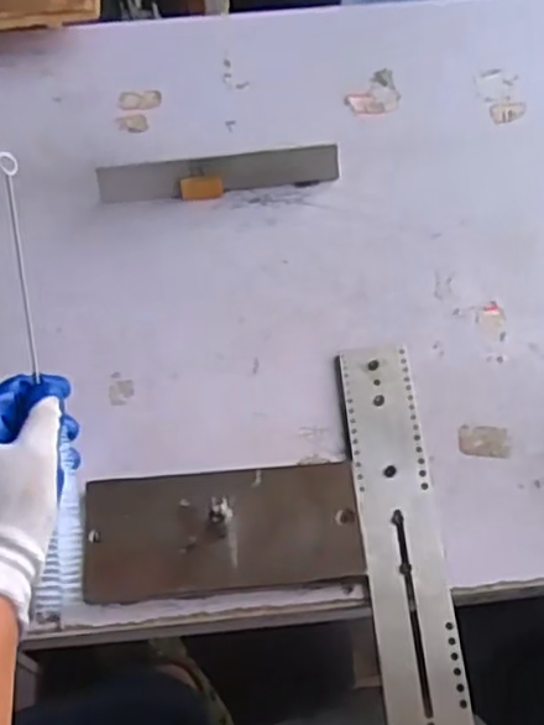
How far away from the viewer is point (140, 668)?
0.889 m

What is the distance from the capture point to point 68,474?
0.522 m

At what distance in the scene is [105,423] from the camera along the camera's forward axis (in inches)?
22.10

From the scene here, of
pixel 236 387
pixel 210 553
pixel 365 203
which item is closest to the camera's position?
pixel 210 553

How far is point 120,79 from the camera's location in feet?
2.513

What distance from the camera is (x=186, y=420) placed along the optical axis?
56.8 cm

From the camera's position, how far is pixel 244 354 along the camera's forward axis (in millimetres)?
593

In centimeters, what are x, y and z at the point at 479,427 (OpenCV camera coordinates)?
(14.6, 4.6, 55.2)

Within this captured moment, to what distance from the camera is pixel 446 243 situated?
2.117ft

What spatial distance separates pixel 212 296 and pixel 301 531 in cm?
20.7

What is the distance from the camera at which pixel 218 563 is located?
507 mm

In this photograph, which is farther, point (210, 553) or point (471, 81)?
point (471, 81)

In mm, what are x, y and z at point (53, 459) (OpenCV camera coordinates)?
(-133, 59, 481)

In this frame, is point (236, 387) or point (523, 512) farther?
point (236, 387)

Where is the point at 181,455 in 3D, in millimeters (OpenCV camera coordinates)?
(-63, 65, 551)

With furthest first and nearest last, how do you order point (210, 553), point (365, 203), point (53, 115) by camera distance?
point (53, 115)
point (365, 203)
point (210, 553)

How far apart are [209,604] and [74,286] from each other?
270mm

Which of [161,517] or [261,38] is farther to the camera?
[261,38]

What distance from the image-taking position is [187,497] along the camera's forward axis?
51.4cm

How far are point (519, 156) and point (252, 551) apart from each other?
16.68 inches

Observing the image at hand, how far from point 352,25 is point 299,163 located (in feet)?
0.719

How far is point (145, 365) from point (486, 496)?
26.3 centimetres

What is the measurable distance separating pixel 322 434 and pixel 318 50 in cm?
42.2
